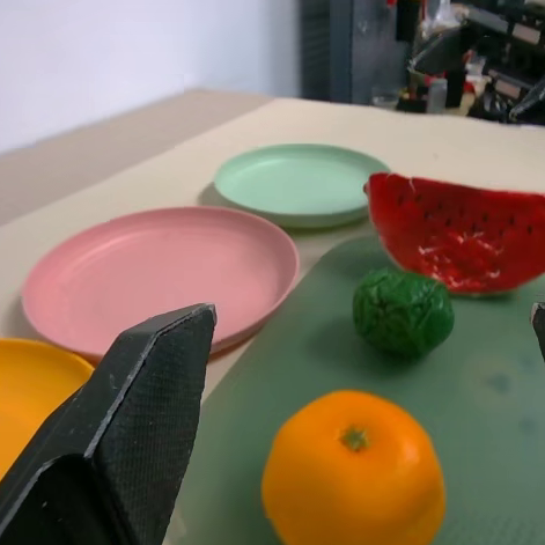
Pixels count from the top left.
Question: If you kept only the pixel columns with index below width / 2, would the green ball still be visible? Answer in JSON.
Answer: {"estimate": "no"}

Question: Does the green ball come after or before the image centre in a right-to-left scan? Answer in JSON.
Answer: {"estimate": "before"}

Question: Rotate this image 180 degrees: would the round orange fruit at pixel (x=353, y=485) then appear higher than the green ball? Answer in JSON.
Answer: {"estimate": "yes"}

